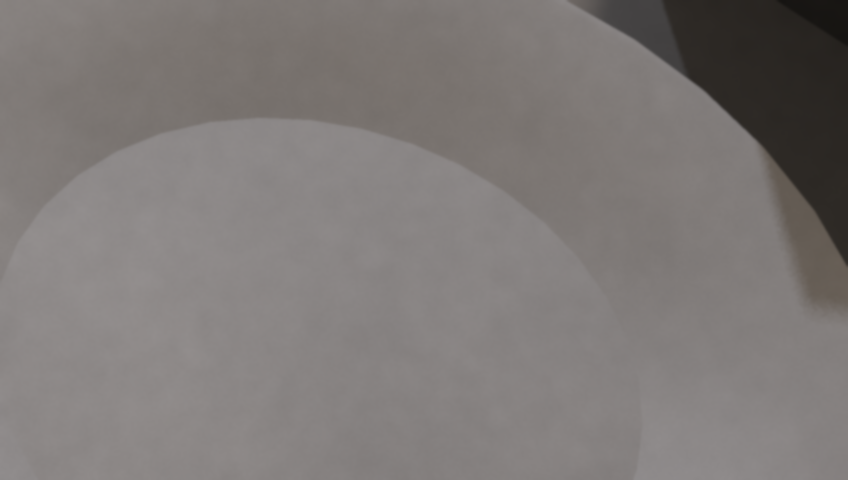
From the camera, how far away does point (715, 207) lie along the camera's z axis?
0.53 meters

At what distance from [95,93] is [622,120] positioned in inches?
5.09

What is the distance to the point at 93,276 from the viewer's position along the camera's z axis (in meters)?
0.48

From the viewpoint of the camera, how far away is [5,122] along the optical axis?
498 mm

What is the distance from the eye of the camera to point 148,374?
468 mm

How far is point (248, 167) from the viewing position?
1.690ft

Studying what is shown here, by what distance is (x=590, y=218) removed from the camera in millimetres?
527

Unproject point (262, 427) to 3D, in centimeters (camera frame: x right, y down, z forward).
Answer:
(-3.4, 4.0, 46.5)

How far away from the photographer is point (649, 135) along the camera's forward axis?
53.8cm

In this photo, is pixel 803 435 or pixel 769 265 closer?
pixel 803 435

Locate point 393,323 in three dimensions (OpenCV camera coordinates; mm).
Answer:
(-7, 19, 493)

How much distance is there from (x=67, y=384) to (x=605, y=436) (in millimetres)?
119

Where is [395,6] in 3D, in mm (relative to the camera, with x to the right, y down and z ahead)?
(-7, -59, 548)

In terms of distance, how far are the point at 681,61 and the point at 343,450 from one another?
0.17m

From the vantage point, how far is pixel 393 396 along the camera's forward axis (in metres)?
0.48

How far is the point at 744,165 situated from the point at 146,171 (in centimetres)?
14.5

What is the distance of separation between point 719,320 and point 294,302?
0.10 meters

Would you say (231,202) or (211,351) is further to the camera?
(231,202)

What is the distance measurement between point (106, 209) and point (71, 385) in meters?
0.05

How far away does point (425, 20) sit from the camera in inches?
21.57
